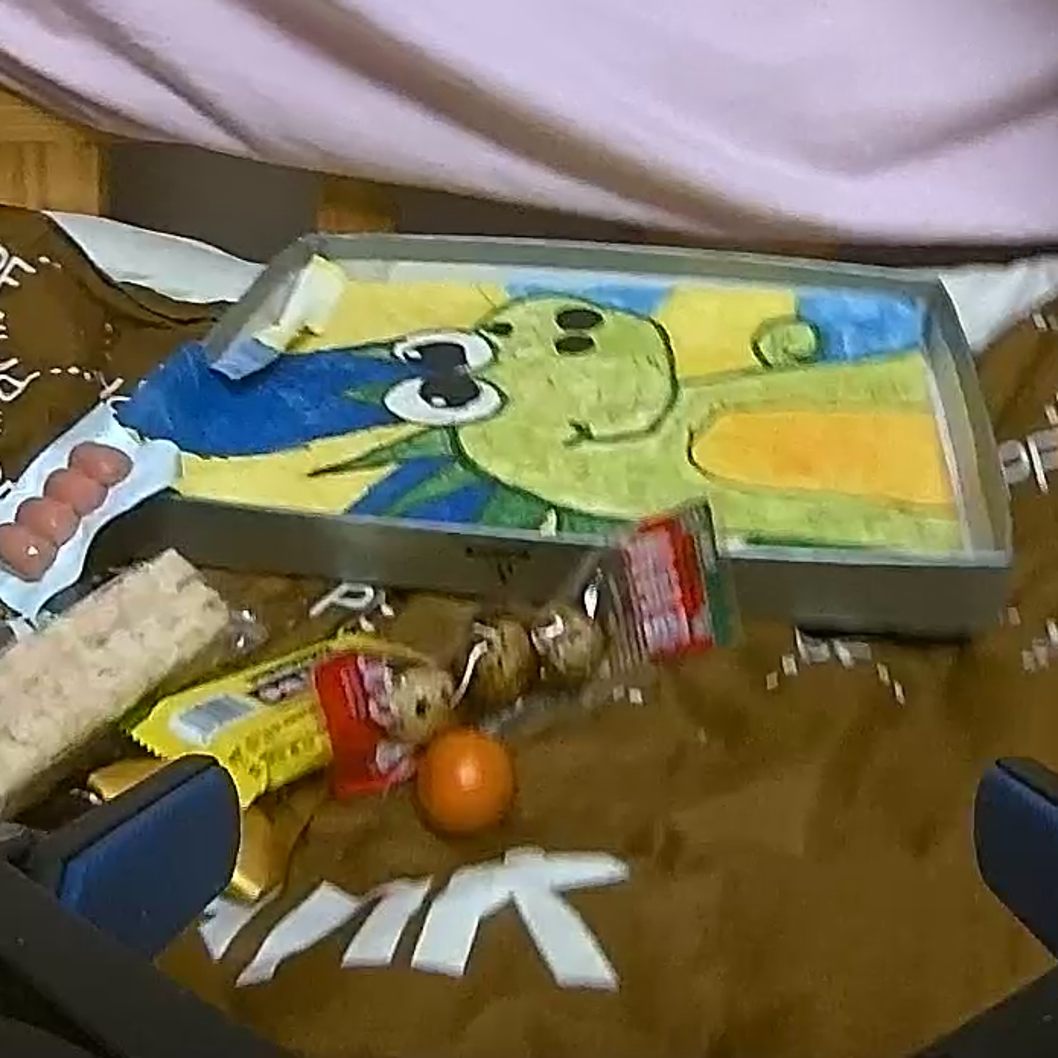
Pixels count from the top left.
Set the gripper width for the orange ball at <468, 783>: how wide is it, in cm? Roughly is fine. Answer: 3 cm
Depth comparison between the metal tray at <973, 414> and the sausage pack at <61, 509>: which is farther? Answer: The metal tray
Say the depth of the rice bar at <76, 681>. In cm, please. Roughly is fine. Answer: 31 cm
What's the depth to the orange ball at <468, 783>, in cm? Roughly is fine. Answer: 33 cm
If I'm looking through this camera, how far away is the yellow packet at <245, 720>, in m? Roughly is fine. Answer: 0.33 m
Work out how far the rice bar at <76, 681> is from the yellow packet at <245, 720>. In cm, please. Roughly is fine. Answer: 5 cm
